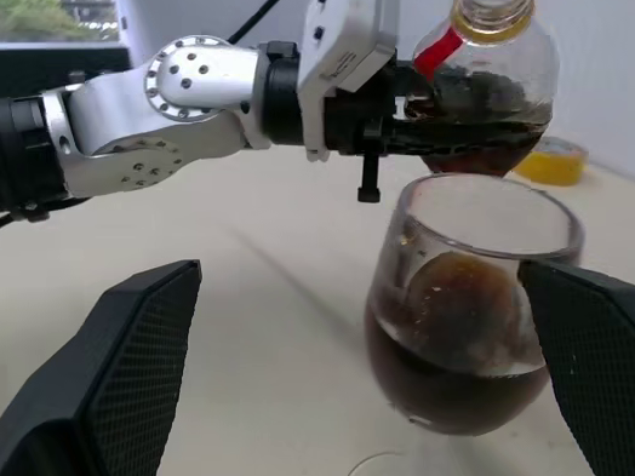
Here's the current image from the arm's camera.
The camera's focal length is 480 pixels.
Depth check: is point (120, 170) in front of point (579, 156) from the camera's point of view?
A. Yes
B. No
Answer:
A. Yes
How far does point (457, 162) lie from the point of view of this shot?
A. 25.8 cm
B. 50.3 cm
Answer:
A. 25.8 cm
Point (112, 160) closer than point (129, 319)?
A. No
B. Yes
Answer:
A. No
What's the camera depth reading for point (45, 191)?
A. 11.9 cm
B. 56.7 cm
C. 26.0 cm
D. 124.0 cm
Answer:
C. 26.0 cm
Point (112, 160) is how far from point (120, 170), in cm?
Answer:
0.9 cm
